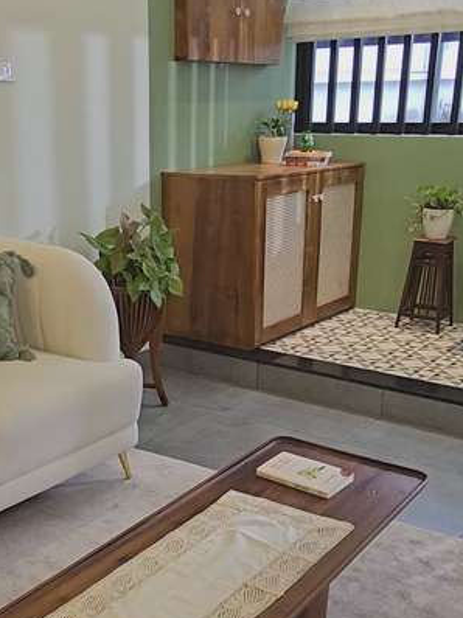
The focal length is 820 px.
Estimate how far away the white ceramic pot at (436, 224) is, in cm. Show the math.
Edges: (421, 218), (454, 218)
True span ≈ 18.2 cm
Span in the image = 454 − 421 = 33 px
Depth = focal length × true span / span in the image = 820 × 18.2 / 33 = 452.2 cm
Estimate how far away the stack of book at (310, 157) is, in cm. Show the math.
Edges: (284, 158), (331, 158)
True span ≈ 26.8 cm
Span in the image = 331 − 284 = 47 px
Depth = focal length × true span / span in the image = 820 × 26.8 / 47 = 467.6 cm
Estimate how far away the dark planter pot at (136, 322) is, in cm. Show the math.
Edges: (119, 286), (131, 359)
True span ≈ 33.0 cm
Span in the image = √((131 − 119)² + (359 − 286)²) = 74 px
Depth = focal length × true span / span in the image = 820 × 33.0 / 74 = 365.7 cm
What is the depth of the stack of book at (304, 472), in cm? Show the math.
Edges: (265, 461), (346, 487)
True span ≈ 22.2 cm
Span in the image = √((346 − 265)² + (487 − 461)²) = 85 px
Depth = focal length × true span / span in the image = 820 × 22.2 / 85 = 214.2 cm
